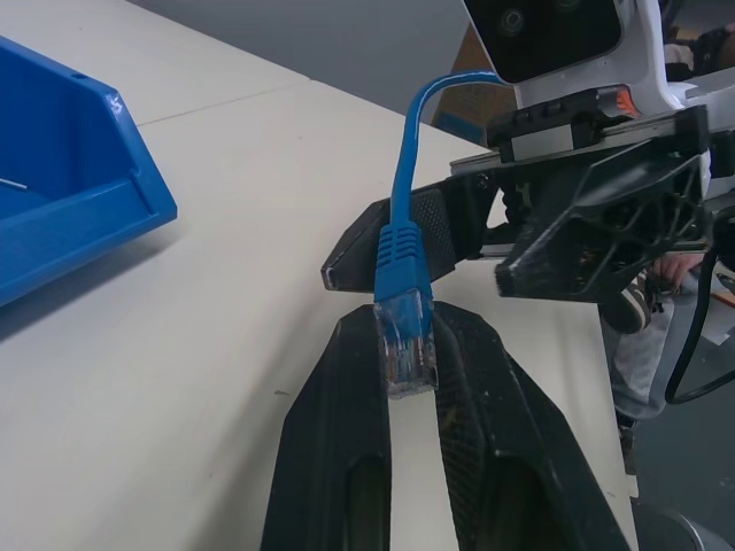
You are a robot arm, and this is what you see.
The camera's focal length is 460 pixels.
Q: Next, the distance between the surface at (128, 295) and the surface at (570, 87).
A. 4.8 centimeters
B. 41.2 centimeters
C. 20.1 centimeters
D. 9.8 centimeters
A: C. 20.1 centimeters
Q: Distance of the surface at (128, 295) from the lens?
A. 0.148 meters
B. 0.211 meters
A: B. 0.211 meters
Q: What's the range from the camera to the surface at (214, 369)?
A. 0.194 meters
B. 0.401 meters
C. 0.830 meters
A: A. 0.194 meters
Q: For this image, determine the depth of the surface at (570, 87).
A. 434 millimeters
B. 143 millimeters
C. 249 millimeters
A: B. 143 millimeters
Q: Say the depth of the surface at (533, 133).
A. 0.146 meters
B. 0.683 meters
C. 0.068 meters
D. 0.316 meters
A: A. 0.146 meters
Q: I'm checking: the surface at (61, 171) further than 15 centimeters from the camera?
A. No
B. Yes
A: B. Yes
